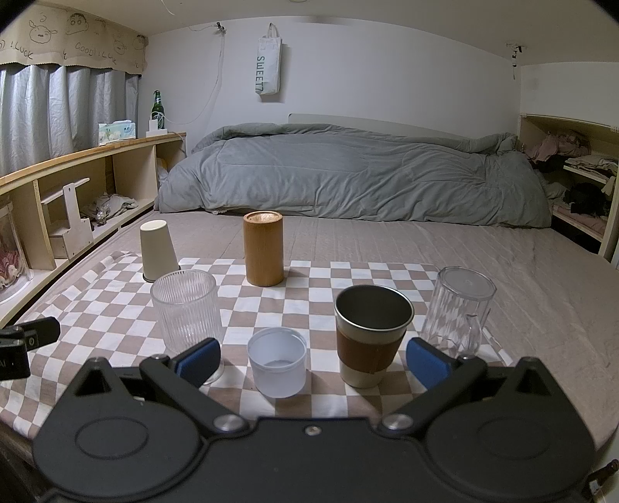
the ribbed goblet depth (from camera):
251 millimeters.
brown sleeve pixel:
(367, 355)
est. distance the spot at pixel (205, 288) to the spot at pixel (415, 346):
241 millimeters.
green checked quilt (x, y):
Not in this picture.
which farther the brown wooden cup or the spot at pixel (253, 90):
The spot at pixel (253, 90).
